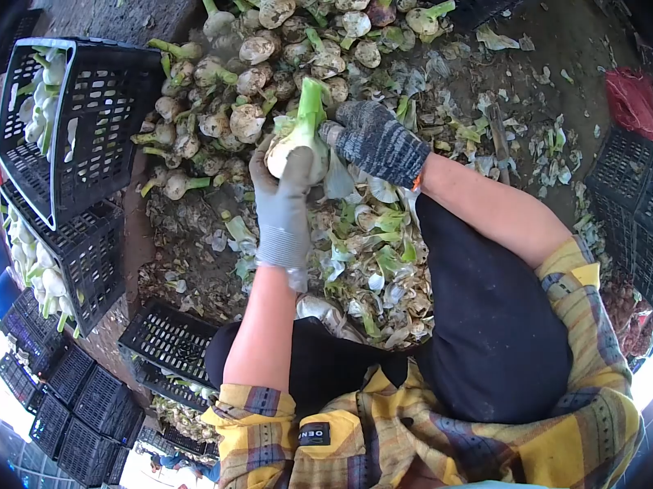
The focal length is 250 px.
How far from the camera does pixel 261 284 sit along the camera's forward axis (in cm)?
25.3

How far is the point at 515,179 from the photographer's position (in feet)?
1.54

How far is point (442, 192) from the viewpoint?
0.721 ft

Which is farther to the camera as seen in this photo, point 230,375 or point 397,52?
point 397,52

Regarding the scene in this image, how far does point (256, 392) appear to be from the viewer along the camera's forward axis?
0.23 metres

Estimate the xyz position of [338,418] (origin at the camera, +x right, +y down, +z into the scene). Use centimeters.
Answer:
(1.3, 17.4, 20.7)

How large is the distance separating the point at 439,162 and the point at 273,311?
0.734ft

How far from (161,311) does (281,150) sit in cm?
75.4

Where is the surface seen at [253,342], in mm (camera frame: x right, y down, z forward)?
(-78, 105, 247)

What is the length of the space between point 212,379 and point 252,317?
147 mm

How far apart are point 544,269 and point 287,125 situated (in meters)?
0.31

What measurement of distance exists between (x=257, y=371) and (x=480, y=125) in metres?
0.58

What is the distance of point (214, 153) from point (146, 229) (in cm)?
32.7

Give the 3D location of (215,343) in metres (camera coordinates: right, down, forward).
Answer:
(-0.158, 0.143, 0.316)

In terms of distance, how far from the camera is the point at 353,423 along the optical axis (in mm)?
198

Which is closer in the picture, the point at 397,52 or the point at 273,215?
the point at 273,215

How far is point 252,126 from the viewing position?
0.36 meters

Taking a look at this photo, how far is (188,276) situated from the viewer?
66.4 centimetres

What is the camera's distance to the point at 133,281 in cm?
61.0

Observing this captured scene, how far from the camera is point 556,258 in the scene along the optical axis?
161mm
